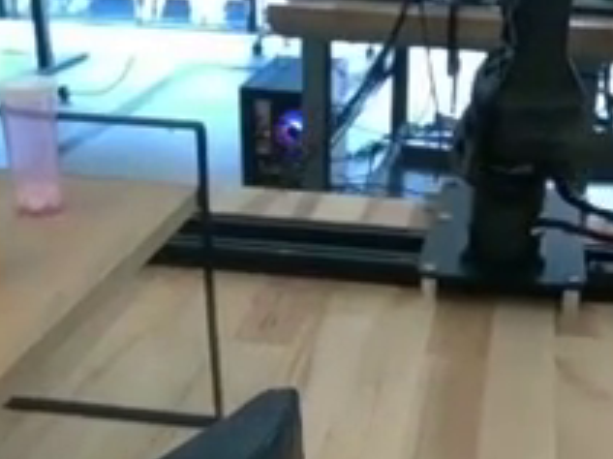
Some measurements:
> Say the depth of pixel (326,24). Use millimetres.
~2057 mm
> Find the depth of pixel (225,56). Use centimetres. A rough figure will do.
~425 cm
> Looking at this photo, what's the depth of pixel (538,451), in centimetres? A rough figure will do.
~53 cm
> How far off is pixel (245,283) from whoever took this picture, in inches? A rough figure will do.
~29 in
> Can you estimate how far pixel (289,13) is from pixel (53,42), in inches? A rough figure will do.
~102 in
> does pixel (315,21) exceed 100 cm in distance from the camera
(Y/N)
Y
